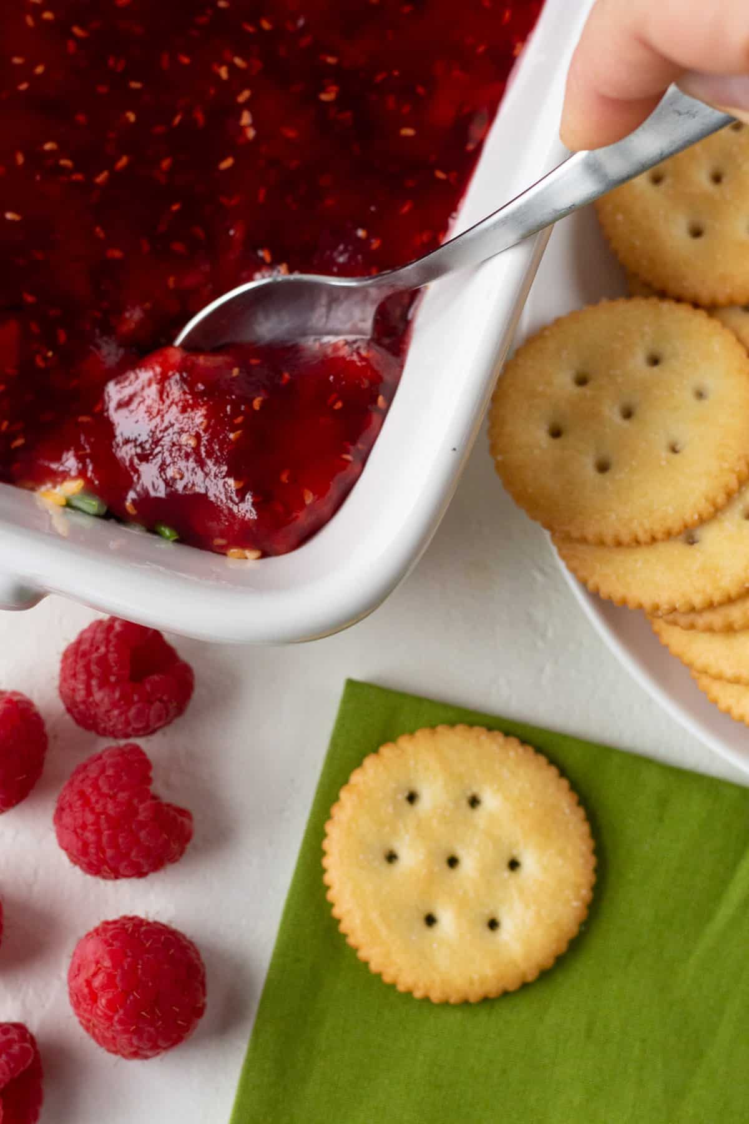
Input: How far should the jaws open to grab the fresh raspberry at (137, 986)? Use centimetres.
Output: 2.4 centimetres
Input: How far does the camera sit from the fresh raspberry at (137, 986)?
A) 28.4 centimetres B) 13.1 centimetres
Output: A)
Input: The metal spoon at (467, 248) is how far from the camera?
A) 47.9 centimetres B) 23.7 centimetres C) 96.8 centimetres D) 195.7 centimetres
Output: B)
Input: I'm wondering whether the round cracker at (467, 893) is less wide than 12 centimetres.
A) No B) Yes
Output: B)
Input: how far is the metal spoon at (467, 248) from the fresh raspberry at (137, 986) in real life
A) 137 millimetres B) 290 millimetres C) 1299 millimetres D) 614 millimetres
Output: A)
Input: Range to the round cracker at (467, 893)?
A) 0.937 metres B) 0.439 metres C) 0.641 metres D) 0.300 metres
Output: D)
